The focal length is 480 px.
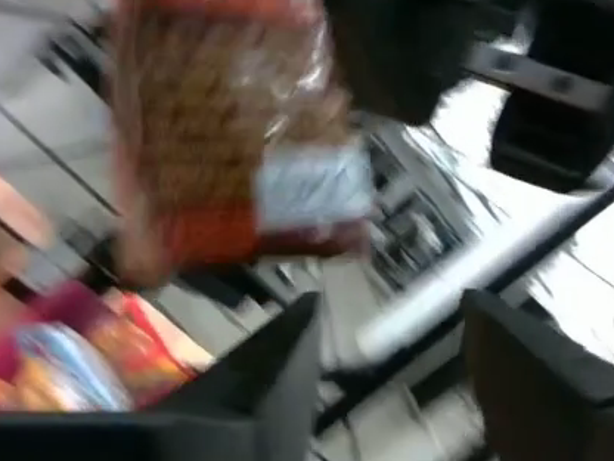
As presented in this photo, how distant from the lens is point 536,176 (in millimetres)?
155

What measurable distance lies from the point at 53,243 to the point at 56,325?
229 millimetres

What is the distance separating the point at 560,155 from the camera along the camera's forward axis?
0.155 m

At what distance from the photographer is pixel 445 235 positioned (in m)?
4.672

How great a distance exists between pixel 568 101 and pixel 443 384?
5.215 m

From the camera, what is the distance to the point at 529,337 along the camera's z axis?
0.077 meters

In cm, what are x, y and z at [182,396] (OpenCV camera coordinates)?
(-1.6, 2.2, 6.4)

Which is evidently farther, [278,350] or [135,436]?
[278,350]

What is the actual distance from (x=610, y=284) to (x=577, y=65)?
4577 millimetres

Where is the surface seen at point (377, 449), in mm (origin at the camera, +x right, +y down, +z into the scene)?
(525, 1624, 3514)

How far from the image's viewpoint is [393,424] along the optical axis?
4133mm

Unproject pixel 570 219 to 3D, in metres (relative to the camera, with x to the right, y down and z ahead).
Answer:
(0.350, -0.015, 0.604)

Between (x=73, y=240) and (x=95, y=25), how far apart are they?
54.6 cm

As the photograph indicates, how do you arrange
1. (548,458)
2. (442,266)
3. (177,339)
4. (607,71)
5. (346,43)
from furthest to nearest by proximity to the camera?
(442,266) → (177,339) → (607,71) → (346,43) → (548,458)

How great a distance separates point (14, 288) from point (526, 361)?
64.9 centimetres

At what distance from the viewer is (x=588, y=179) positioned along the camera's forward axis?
14.7cm

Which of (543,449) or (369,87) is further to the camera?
(369,87)

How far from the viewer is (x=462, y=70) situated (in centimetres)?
15.0

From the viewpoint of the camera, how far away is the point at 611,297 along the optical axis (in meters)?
3.945

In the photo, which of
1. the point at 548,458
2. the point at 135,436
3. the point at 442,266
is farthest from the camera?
the point at 442,266

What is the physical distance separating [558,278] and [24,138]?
4.403 meters

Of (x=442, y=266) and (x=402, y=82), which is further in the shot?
(x=442, y=266)

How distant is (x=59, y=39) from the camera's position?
1.028 metres
